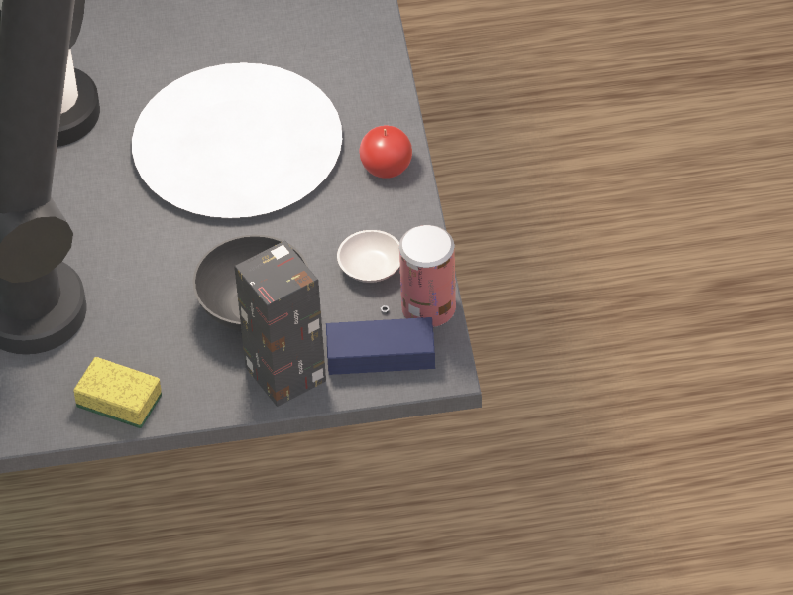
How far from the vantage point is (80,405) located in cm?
361.6

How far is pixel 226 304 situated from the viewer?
146.07 inches

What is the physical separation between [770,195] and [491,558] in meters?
0.81

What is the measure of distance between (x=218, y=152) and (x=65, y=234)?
1.215 feet

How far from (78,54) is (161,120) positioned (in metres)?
0.18

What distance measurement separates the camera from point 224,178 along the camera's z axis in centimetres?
384.6

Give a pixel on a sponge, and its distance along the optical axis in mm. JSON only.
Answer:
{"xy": [117, 392], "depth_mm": 3592}

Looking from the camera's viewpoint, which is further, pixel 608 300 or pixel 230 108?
pixel 608 300

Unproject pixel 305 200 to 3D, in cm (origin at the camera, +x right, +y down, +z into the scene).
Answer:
(-11.5, -12.2, 382.2)

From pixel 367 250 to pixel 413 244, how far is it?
161 millimetres

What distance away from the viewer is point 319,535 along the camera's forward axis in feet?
14.07

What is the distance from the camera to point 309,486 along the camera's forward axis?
4.35 metres

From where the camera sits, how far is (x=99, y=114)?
154.45 inches

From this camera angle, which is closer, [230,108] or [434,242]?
[434,242]

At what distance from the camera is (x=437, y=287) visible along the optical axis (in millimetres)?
3623

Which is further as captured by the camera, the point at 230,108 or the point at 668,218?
the point at 668,218

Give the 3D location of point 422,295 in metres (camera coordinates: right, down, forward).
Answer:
(0.032, -0.003, 3.631)

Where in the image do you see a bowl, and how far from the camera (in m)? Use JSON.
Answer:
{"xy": [369, 256], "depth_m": 3.755}

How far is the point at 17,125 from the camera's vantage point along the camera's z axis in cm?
343.1
